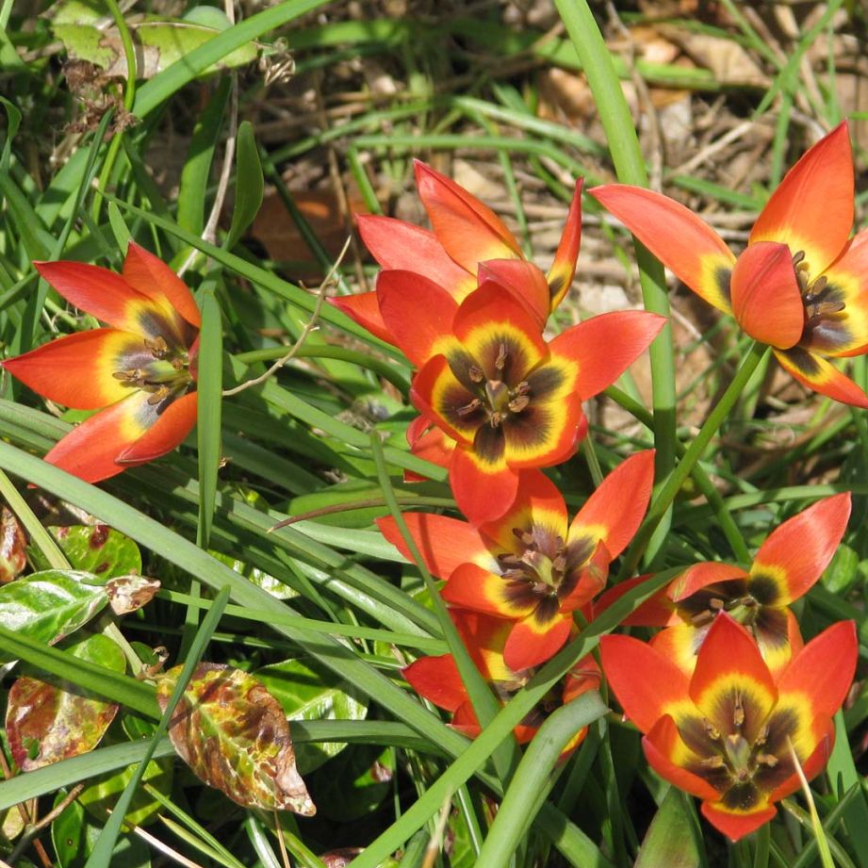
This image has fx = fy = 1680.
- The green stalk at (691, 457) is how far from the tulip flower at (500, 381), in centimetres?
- They're about 5.5 cm apart.
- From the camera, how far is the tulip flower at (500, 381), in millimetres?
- The depth is 457 mm.
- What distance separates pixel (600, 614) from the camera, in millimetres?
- Looks like 459 mm.
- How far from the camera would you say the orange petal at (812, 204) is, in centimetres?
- It's roughly 46.5 cm from the lens.
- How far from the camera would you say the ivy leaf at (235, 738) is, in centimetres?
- I'd estimate 47.4 cm.
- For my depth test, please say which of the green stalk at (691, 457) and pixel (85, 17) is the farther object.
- That would be pixel (85, 17).
